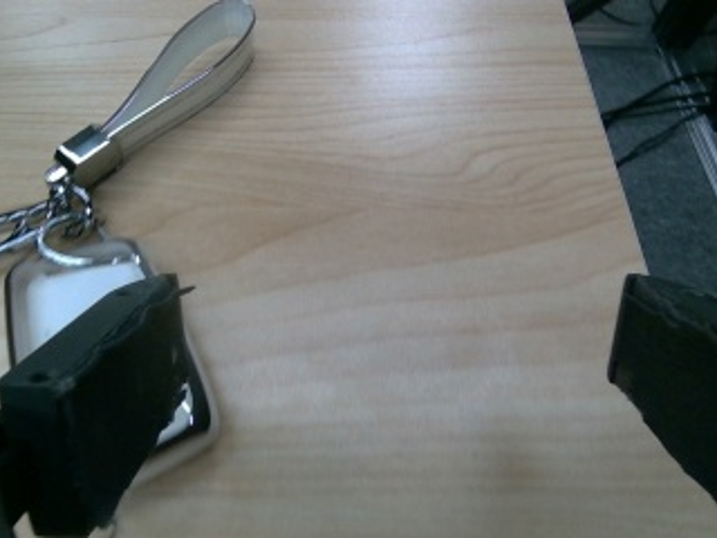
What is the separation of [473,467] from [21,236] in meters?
0.143

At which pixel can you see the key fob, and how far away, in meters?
(72, 292), 0.129 meters

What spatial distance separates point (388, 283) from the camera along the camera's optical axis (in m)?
0.144

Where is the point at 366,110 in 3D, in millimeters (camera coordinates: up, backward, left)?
(58, -178, -3)

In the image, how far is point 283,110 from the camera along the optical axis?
0.585 feet

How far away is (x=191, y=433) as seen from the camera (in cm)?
11.3

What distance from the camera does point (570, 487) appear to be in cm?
11.6

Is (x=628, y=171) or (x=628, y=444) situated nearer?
(x=628, y=444)

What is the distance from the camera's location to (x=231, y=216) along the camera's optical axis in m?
0.155

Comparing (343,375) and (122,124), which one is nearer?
(343,375)

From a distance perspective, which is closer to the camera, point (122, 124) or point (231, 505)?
point (231, 505)

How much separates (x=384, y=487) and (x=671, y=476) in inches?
2.75

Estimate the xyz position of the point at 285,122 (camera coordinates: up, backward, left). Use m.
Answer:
(0.053, -0.175, 0.026)

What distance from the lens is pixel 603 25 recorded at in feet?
4.054

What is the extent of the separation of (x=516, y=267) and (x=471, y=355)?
0.032 m

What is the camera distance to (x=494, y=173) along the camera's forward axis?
0.164 metres

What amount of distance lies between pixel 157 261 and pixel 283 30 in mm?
115

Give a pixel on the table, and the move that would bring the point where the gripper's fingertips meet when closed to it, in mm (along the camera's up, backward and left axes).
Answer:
[422,169], offset (40, -53, -13)

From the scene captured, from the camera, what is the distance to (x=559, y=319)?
0.138 meters
